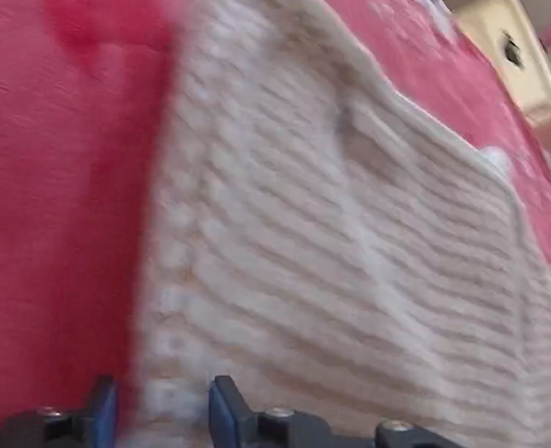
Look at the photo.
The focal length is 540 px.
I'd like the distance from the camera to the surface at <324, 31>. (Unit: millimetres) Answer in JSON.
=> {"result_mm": 279}
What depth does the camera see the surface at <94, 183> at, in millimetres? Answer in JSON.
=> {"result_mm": 211}
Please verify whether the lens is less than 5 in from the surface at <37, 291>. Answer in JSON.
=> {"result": false}
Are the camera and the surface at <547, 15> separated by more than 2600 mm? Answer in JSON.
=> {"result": false}
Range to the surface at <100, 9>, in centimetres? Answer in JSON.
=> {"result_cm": 25.2}
